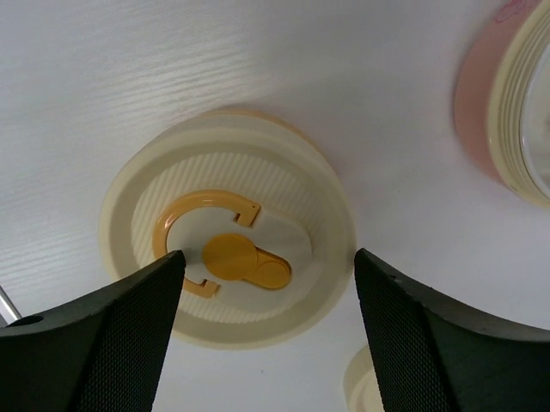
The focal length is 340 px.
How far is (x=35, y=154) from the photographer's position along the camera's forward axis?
0.645 ft

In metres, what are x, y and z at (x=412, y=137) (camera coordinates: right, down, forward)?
(0.080, -0.041, 0.195)

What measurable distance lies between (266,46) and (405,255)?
0.514 ft

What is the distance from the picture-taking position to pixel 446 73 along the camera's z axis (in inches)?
7.11

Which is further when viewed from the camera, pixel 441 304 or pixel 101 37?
pixel 101 37

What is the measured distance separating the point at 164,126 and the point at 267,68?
66mm

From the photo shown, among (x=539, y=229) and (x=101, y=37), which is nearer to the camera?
(x=101, y=37)

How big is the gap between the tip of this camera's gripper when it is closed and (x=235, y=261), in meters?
0.014

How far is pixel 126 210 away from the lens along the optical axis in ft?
0.472

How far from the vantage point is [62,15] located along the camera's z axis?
168 millimetres

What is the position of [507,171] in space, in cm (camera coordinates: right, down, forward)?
(11.1, -1.8, 15.9)

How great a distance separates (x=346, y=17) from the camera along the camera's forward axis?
6.68 inches

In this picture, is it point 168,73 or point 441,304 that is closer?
point 441,304

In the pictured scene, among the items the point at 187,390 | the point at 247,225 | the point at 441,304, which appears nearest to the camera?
the point at 441,304

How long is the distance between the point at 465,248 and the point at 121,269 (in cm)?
21.1

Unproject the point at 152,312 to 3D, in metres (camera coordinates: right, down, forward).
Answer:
(-0.040, 0.034, 0.109)

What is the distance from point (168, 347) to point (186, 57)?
0.206 meters

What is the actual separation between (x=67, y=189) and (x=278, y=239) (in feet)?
0.471

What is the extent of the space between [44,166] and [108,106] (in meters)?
0.057

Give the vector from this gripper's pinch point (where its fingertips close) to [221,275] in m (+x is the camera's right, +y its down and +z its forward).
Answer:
(-0.021, 0.010, 0.004)

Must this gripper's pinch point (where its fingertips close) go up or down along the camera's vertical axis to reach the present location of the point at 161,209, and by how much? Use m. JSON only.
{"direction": "up", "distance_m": 0.020}

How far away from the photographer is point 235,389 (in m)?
0.276

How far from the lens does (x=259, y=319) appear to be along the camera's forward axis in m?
0.168

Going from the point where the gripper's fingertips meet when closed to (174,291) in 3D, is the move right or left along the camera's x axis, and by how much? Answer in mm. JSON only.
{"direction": "left", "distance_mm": 36}

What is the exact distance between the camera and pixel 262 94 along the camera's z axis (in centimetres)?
18.4

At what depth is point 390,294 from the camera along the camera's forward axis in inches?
4.02

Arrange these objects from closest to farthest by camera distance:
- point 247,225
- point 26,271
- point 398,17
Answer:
1. point 247,225
2. point 398,17
3. point 26,271
